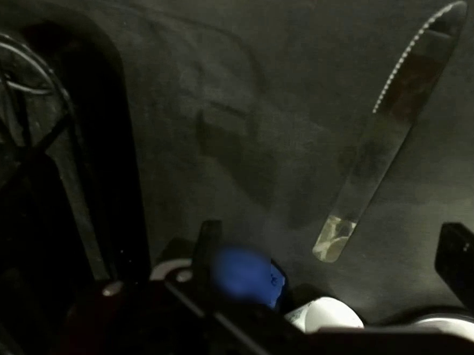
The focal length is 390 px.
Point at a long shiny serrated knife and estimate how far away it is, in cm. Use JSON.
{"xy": [419, 67], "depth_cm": 15.8}
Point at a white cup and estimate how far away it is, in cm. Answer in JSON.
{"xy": [325, 312], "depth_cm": 26.7}
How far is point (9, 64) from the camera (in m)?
0.18
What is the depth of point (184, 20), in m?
0.18
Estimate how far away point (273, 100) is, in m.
0.19
